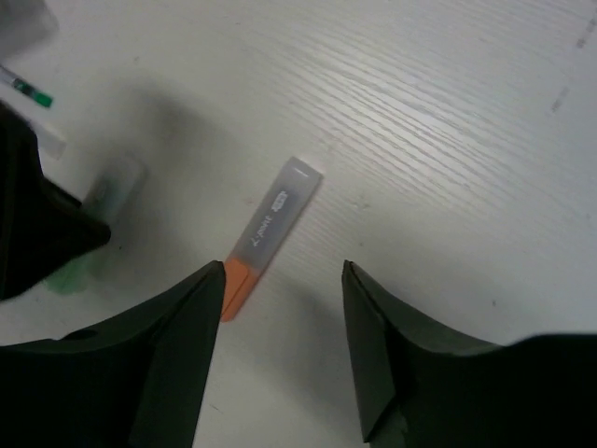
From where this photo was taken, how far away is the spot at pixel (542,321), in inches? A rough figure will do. 8 in
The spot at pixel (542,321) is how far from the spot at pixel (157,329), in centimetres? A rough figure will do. 21 cm
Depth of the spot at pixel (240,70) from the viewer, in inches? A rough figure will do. 9 in
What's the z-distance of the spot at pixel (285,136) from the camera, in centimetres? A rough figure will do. 23 cm
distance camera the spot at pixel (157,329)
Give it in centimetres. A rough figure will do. 8 cm
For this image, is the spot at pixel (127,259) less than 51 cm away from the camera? yes
